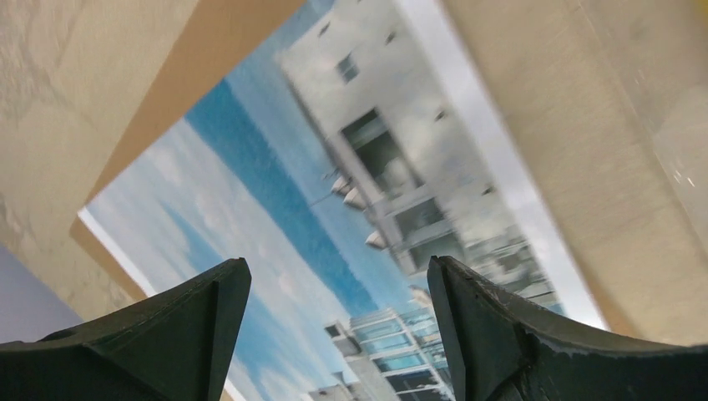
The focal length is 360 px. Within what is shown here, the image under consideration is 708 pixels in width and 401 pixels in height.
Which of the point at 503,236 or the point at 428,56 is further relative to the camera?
the point at 503,236

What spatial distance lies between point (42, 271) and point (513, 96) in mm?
436

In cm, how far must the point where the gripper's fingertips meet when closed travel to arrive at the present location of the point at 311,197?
6.3

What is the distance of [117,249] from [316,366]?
0.601 ft

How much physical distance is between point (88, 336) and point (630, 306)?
0.683 ft

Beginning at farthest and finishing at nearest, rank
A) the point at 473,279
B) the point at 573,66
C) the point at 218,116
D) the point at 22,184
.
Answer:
the point at 22,184 > the point at 218,116 > the point at 573,66 > the point at 473,279

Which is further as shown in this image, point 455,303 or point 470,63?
point 470,63

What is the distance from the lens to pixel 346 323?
0.233 meters

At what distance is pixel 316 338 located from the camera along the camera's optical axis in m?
0.249

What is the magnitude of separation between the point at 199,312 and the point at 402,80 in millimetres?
122

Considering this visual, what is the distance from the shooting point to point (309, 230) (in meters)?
0.211

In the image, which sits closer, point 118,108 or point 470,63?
point 470,63

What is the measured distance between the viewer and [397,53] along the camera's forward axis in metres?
0.155

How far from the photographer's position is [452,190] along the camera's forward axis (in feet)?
0.565

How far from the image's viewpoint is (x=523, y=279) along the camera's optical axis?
0.587 feet

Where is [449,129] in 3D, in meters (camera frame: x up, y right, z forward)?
(0.034, 0.041, 0.161)

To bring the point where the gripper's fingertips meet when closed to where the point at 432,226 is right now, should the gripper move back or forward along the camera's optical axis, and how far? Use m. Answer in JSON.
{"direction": "forward", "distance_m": 0.036}

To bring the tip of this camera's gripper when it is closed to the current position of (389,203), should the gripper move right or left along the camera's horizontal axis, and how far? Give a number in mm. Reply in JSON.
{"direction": "right", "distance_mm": 23}

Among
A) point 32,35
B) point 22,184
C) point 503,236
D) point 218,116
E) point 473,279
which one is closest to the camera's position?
point 473,279

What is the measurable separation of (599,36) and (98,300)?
0.418 metres

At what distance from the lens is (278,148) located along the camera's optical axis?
0.639 feet

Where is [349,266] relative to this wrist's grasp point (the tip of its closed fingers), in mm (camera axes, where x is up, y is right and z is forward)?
(-12, 2, 64)

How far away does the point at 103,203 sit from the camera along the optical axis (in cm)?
26.6

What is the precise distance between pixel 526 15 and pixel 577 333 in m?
0.118

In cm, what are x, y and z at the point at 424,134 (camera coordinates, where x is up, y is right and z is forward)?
(3.2, 3.0, 16.6)

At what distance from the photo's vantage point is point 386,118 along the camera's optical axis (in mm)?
168

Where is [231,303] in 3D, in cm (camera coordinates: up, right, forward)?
(-3.6, -4.6, 12.8)
